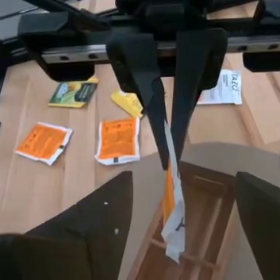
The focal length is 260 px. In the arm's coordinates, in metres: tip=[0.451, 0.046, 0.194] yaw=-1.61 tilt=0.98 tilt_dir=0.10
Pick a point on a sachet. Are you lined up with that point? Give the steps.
Sachet: at (171, 197)
Where the gripper would land if it went straight down: (209, 254)
Error right in the image ≈ -0.010 m
Error up in the image ≈ 0.003 m
Image right, in the arm's axes = (cos(yaw), sin(yaw)) = (cos(-1.61), sin(-1.61)) = (-0.039, -0.999)
Image up, in the arm's axes = (-sin(yaw), cos(yaw)) = (0.999, -0.039)
Move = error right × image right + error up × image up = -0.010 × (-0.039, -0.999) + 0.003 × (0.999, -0.039) = (0.003, 0.010) m
New position = tip + move = (0.451, 0.046) + (0.003, 0.010) = (0.454, 0.056) m
Length of the move = √(0.003² + 0.010²) = 0.010 m
Lined up (within 0.02 m)? 0.010 < 0.02, so yes
